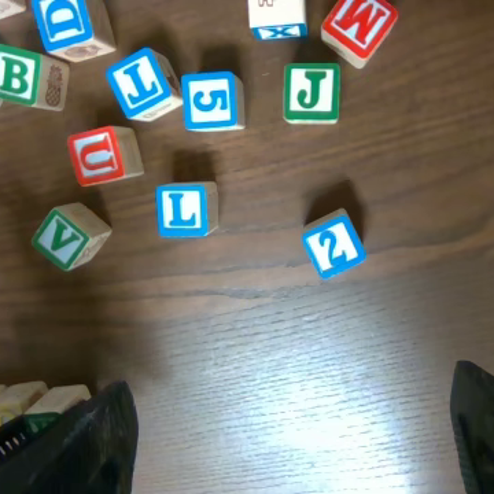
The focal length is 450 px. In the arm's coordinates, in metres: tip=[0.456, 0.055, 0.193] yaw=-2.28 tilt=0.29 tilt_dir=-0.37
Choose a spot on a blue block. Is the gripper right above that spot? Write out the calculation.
Blue block: pixel (331, 240)
Going straight down, the gripper lands at: (309, 260)
Error right in the picture ≈ 0.012 m
Error up in the picture ≈ 0.012 m
Picture right, in the arm's axes = (cos(yaw), sin(yaw)) = (cos(-2.28), sin(-2.28)) = (-0.651, -0.759)
Picture up, in the arm's axes = (-sin(yaw), cos(yaw)) = (0.759, -0.651)
Move = error right × picture right + error up × picture up = 0.012 × (-0.651, -0.759) + 0.012 × (0.759, -0.651) = (0.001, -0.017) m
New position = tip + move = (0.456, 0.055) + (0.001, -0.017) = (0.457, 0.038) m
Distance to move = √(0.001² + (-0.017)²) = 0.017 m
Lined up (within 0.02 m)? 0.017 < 0.02, so yes
